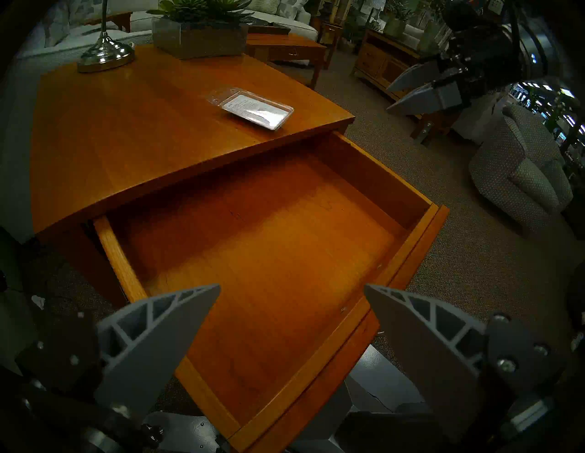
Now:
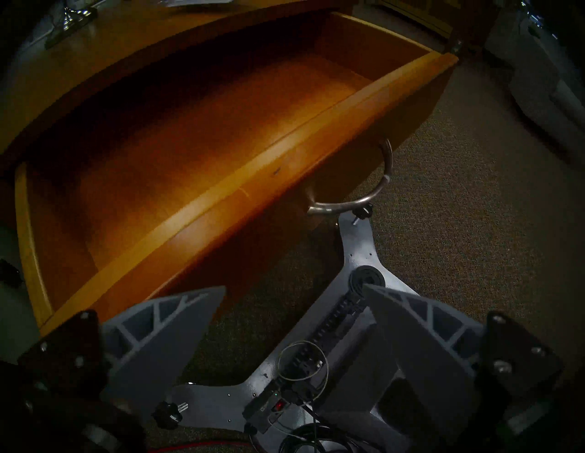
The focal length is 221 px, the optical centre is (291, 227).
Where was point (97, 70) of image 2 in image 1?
[181, 166]
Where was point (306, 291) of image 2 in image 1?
hidden
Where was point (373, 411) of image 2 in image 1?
[331, 439]
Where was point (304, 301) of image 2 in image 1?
hidden
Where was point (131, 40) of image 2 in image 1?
[200, 139]
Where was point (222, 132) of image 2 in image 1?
[249, 215]
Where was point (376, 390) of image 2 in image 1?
[333, 423]
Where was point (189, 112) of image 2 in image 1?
[224, 192]
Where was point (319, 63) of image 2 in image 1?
[317, 165]
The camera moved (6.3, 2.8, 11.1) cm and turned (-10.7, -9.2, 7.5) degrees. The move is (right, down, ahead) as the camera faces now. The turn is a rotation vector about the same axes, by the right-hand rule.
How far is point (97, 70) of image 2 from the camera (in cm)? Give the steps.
Same point in image 1: (181, 166)
Lens distortion: too large to triangulate
Depth ≈ 14.0 cm
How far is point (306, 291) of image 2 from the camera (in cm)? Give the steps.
Same point in image 1: hidden, so can't triangulate
Depth ≈ 66.7 cm
